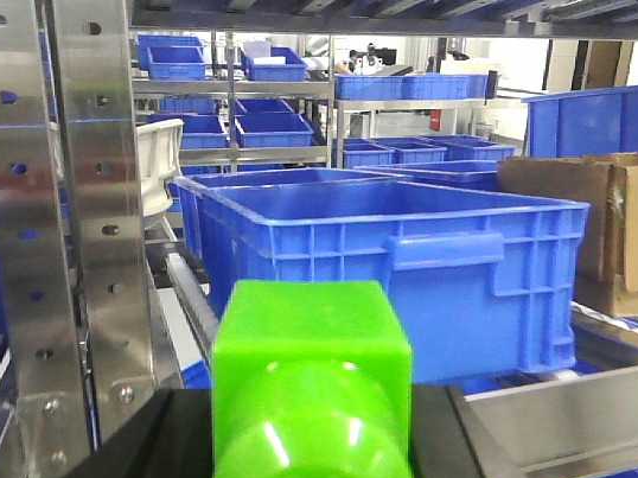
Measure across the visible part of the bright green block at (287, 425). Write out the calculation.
Real size ≈ 3.0 cm
Edge pixels: (214, 425), (408, 425)
Size in the image = 408 - 214 = 194 px
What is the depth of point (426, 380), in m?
0.552
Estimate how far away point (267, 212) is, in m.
0.876
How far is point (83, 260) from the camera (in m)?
0.471
